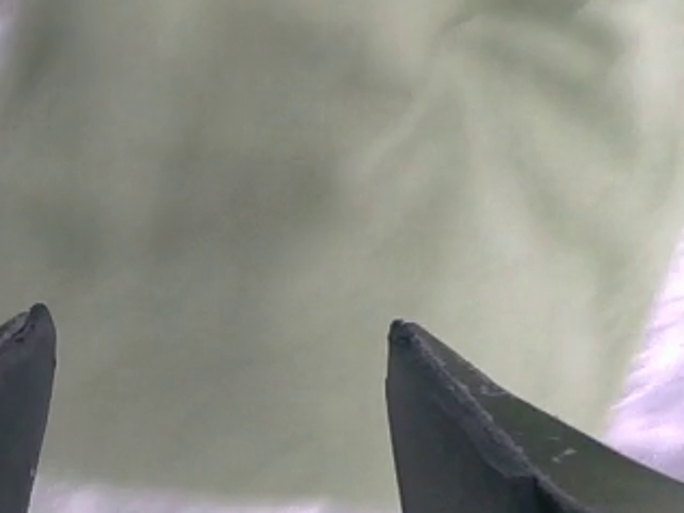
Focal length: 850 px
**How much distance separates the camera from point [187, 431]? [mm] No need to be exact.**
252 millimeters.

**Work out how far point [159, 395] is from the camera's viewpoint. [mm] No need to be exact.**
Maybe 242 millimeters.

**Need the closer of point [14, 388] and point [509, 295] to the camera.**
Pretty sure it's point [14, 388].

